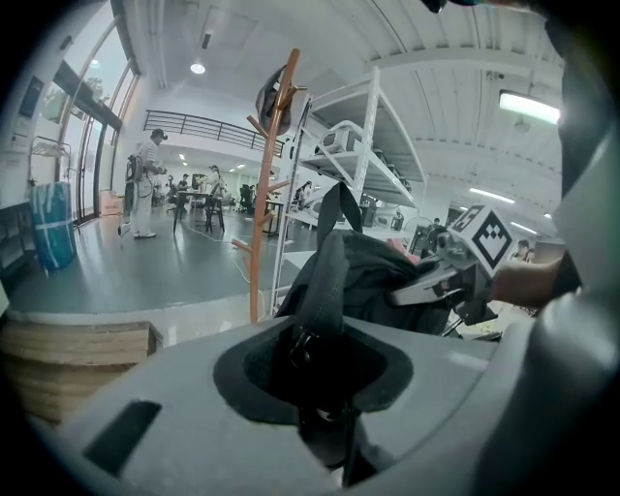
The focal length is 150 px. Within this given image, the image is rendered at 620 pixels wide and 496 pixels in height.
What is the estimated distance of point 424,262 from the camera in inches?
8.10

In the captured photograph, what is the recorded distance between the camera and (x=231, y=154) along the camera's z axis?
4.891 m

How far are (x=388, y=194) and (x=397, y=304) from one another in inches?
65.79

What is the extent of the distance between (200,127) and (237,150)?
1.776 m

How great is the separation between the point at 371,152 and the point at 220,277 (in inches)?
63.19

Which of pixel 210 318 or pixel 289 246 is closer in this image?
pixel 210 318

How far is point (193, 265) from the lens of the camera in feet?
4.535

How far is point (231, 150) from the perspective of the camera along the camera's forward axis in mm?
4850

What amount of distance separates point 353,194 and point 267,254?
1.711 m

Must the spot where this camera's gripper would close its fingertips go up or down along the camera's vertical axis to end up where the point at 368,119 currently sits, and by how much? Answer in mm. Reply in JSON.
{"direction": "up", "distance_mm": 686}

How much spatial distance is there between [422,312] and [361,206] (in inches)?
40.34

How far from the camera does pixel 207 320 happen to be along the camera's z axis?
0.980m

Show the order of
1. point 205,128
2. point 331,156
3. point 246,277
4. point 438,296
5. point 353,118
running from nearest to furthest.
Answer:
point 438,296 → point 331,156 → point 353,118 → point 246,277 → point 205,128

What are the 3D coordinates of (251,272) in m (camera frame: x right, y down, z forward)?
(-0.225, 0.105, 0.530)

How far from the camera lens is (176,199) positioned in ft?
6.902

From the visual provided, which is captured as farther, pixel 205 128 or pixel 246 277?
pixel 205 128

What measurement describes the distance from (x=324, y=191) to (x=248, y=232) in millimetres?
2438

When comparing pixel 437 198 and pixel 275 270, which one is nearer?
pixel 275 270

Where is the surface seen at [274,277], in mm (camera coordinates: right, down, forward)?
(-320, 290, 1269)

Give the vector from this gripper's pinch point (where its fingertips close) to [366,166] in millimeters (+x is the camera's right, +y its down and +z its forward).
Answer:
(271, -448, 541)

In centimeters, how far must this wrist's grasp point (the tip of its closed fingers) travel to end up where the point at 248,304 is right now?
132.9

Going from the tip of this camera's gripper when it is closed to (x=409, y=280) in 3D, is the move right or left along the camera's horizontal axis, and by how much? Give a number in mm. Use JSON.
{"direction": "right", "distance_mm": 130}

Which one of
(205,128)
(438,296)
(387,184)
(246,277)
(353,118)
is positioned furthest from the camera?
(205,128)

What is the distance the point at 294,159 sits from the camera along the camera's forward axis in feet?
3.288

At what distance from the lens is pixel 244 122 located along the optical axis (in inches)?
183.04

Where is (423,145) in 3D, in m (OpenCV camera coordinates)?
(2.316, -2.037, 2.198)

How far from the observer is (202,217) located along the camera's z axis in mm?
3216
